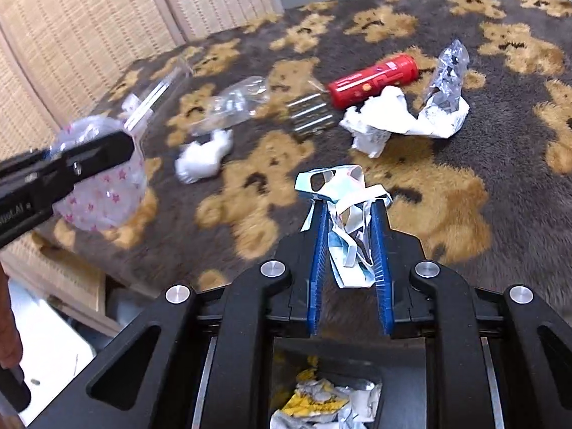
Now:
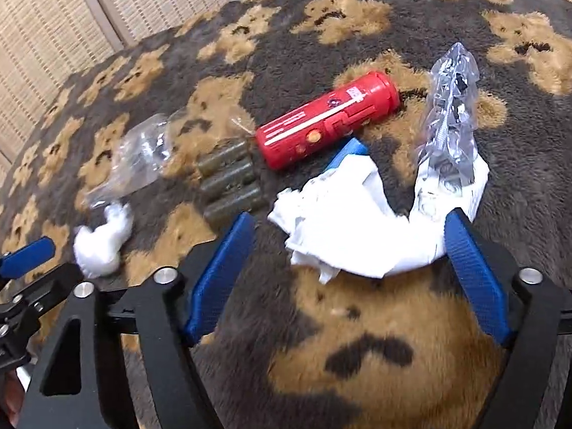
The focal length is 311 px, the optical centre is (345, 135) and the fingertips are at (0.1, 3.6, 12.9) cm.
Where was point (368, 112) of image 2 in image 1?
[399, 76]
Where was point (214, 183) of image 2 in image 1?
[300, 114]
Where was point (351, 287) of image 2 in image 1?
[387, 162]
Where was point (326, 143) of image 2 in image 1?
[373, 93]
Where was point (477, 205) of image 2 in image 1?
[460, 123]
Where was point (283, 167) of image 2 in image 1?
[346, 105]
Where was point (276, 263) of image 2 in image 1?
[341, 155]
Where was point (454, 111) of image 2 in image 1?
[447, 73]
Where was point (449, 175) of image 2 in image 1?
[445, 107]
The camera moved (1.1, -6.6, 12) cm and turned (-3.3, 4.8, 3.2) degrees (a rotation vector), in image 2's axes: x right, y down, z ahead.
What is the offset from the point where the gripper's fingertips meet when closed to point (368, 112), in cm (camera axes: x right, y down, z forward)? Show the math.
In image 1: (399, 76)
Lens distortion: small
With the camera's turn undone = (399, 76) rotated by (3.3, -4.8, -3.2) degrees = (369, 56)
Parallax in y = 56 − 112 = -56 px
Pixels from centre = 56 − 135 = -79 px
Depth = (focal length × move down − pixels from centre × move ahead) / parallax = (311 × (-6.6) − (-79) × 12) / (-56) = (-2052.6 − (-948)) / (-56) = -1104.6 / (-56) = 19.7 cm
Right of the camera = (x − centre x) × depth / focal length = (368 − 345) × 19.7 / 311 = 1.5 cm
Down from the camera = (y − centre y) × depth / focal length = (112 − 135) × 19.7 / 311 = -1.5 cm
Offset = (right, down, depth) − fingertips = (1.5, -1.5, 19.7) − (0.1, 3.6, 12.9) = (1.4, -5.1, 6.8) cm
Would the fingertips close on that exact spot? no
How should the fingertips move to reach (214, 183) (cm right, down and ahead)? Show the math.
In image 1: (300, 114)
Lens distortion: small
With the camera's turn undone = (300, 114) rotated by (3.3, -4.8, -3.2) degrees = (271, 99)
Parallax in y = 99 − 183 = -84 px
Pixels from centre = 99 − 135 = -36 px
Depth = (focal length × move down − pixels from centre × move ahead) / parallax = (311 × (-6.6) − (-36) × 12) / (-84) = (-2052.6 − (-432)) / (-84) = -1620.6 / (-84) = 19.3 cm
Right of the camera ≈ -8.7 cm
Down from the camera ≈ 3.2 cm
Offset = (right, down, depth) − fingertips = (-8.7, 3.2, 19.3) − (0.1, 3.6, 12.9) = (-8.8, -0.4, 6.4) cm
Would the fingertips close on that exact spot? no
